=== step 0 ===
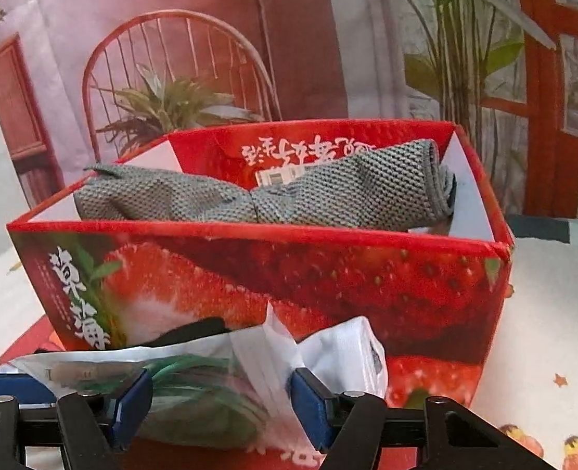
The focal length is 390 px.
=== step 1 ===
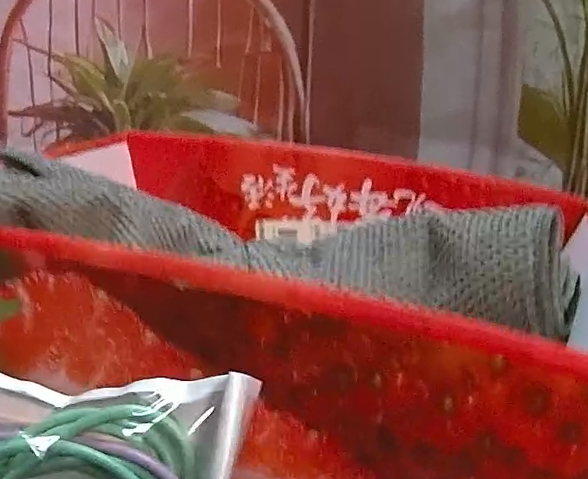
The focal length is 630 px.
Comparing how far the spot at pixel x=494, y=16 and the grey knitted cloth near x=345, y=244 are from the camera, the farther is the spot at pixel x=494, y=16.
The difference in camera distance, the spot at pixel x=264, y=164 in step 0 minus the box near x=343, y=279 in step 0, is 23.5 cm.
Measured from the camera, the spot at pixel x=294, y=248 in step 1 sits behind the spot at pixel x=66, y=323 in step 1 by 11.0 cm.
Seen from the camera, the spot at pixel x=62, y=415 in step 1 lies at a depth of 13.8 cm.
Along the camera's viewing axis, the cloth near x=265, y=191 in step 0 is 29.3 cm out.
